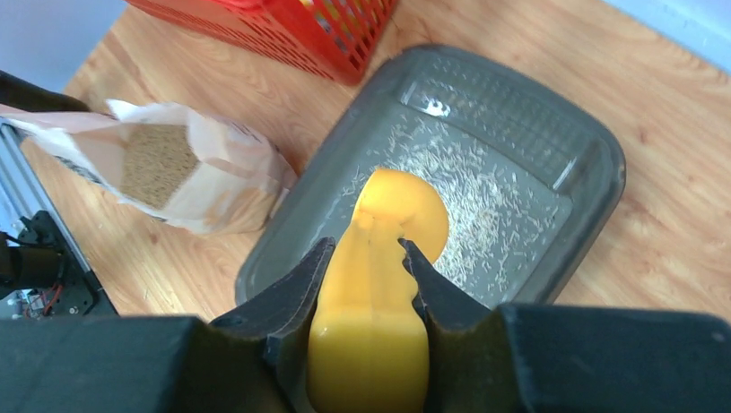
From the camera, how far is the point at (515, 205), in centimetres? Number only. 40.1
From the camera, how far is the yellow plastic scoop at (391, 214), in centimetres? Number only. 16.9
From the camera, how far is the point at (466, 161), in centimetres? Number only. 42.1
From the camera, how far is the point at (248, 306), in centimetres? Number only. 8.3
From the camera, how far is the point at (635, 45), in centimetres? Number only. 38.9
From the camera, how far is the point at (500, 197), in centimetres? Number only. 40.6
